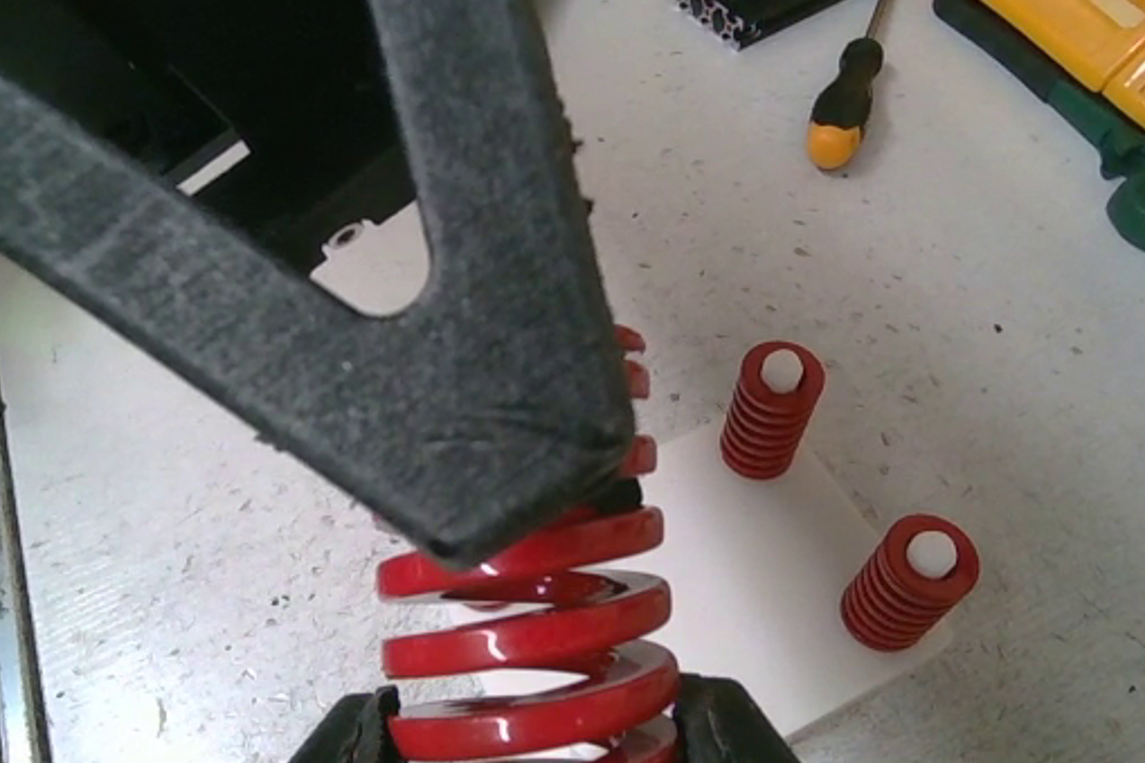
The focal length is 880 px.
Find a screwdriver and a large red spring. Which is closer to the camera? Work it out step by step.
Screwdriver: pixel (842, 106), depth ≈ 44.3 cm
Large red spring: pixel (921, 568), depth ≈ 26.9 cm
Depths: 26.9 < 44.3
Closer to the camera: large red spring
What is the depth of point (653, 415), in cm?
38.2
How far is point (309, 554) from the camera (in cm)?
35.2
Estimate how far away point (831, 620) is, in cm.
32.0
